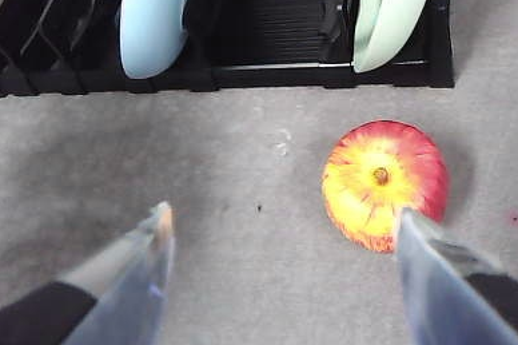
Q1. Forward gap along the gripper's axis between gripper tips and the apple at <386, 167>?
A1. 17 cm

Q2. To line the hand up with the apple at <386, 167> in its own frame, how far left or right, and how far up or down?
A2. 5 cm right / 7 cm down

